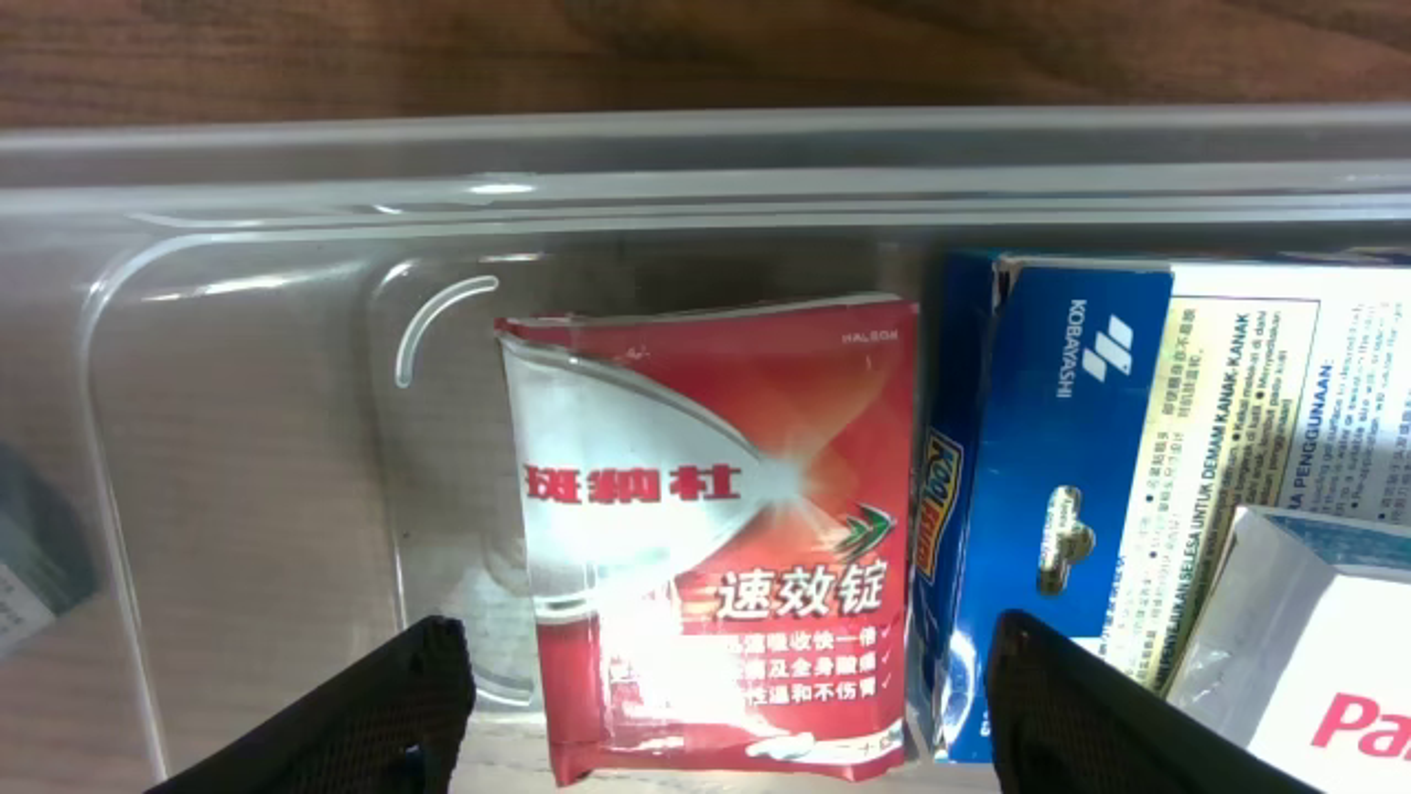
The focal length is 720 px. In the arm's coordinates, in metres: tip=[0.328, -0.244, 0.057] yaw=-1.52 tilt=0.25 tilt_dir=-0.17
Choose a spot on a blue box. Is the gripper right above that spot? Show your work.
Blue box: at (1050, 329)
Going straight down, the gripper lands at: (697, 565)
Gap right in the image ≈ 0.062 m
Gap up in the image ≈ 0.039 m
Image right, in the arm's axes = (cos(yaw), sin(yaw)) = (cos(-1.52), sin(-1.52)) = (0.051, -0.999)
Image up, in the arm's axes = (-sin(yaw), cos(yaw)) = (0.999, 0.051)
Move = gap right × image right + gap up × image up = 0.062 × (0.051, -0.999) + 0.039 × (0.999, 0.051) = (0.042, -0.060) m
Goal = tip + move = (0.328, -0.244) + (0.042, -0.060) = (0.370, -0.304) m
Distance to move = √(0.042² + (-0.060)²) = 0.073 m
Lined up (within 0.02 m)? 0.073 ≥ 0.02, so no
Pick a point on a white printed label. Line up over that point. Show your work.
White printed label: at (27, 616)
Going straight down, the gripper lands at: (697, 565)
Gap right in the image ≈ -0.139 m
Gap up in the image ≈ -0.024 m
Image right, in the arm's axes = (cos(yaw), sin(yaw)) = (cos(-1.52), sin(-1.52)) = (0.051, -0.999)
Image up, in the arm's axes = (-sin(yaw), cos(yaw)) = (0.999, 0.051)
Move = gap right × image right + gap up × image up = -0.139 × (0.051, -0.999) + (-0.024) × (0.999, 0.051) = (-0.031, 0.138) m
Goal = tip + move = (0.328, -0.244) + (-0.031, 0.138) = (0.297, -0.106) m
Distance to move = √((-0.031)² + 0.138²) = 0.141 m
Already lined up (within 0.02 m)? 0.141 ≥ 0.02, so no
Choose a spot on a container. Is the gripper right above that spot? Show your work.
Container: at (261, 274)
Going straight down, the gripper lands at: (697, 565)
Gap right in the image ≈ -0.089 m
Gap up in the image ≈ 0.047 m
Image right, in the arm's axes = (cos(yaw), sin(yaw)) = (cos(-1.52), sin(-1.52)) = (0.051, -0.999)
Image up, in the arm's axes = (-sin(yaw), cos(yaw)) = (0.999, 0.051)
Move = gap right × image right + gap up × image up = -0.089 × (0.051, -0.999) + 0.047 × (0.999, 0.051) = (0.042, 0.091) m
Goal = tip + move = (0.328, -0.244) + (0.042, 0.091) = (0.370, -0.153) m
Distance to move = √(0.042² + 0.091²) = 0.100 m
Lined up (within 0.02 m)? 0.100 ≥ 0.02, so no
